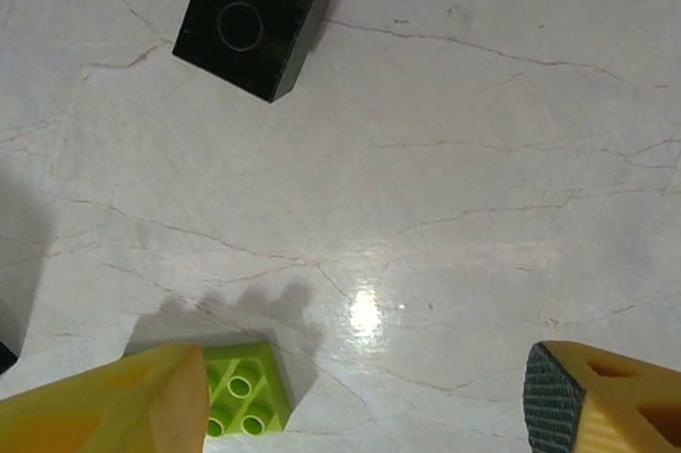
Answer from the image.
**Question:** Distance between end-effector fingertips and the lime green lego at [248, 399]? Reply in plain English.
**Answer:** The gap from the gripper tips to the lime green lego at [248, 399] is around 6 inches.

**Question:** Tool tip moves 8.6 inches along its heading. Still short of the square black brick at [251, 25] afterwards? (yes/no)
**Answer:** No.

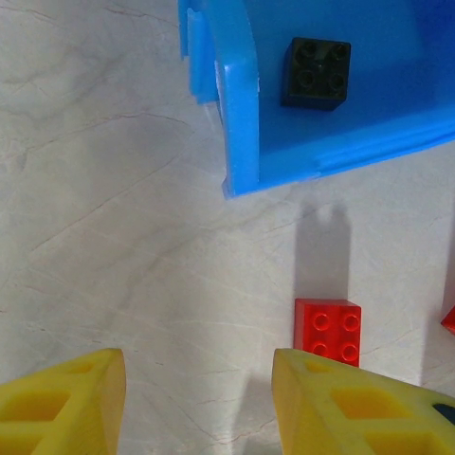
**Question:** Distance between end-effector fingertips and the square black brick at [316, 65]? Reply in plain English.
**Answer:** The gap from the gripper tips to the square black brick at [316, 65] is around 7 inches.

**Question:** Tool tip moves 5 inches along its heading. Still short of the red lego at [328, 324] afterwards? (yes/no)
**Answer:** No.

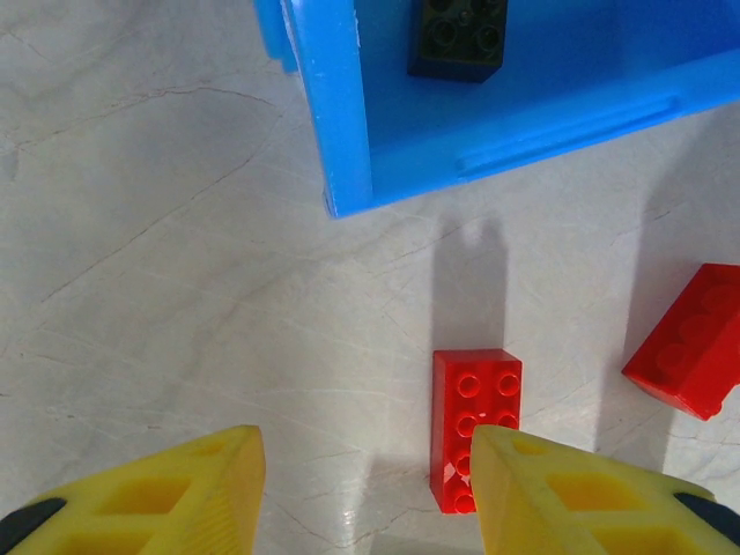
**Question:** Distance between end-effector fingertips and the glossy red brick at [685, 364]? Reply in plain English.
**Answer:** The gap from the gripper tips to the glossy red brick at [685, 364] is around 6 inches.

